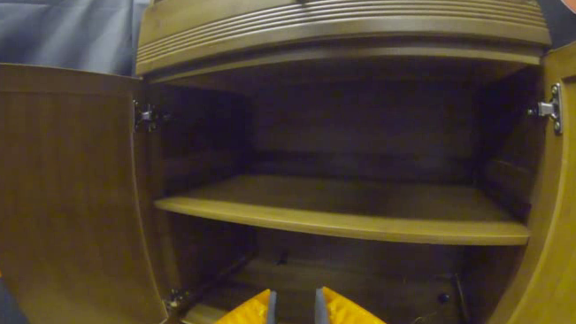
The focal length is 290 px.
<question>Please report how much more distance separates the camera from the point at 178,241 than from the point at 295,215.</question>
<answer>10.4cm</answer>
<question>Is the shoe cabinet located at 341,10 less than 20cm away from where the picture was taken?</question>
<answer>No</answer>
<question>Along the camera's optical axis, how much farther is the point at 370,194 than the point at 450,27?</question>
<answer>21.9cm</answer>
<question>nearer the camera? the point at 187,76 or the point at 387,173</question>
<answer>The point at 187,76</answer>
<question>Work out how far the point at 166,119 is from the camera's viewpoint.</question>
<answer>42.4cm</answer>
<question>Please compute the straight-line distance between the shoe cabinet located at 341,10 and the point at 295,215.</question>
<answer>27.4cm</answer>
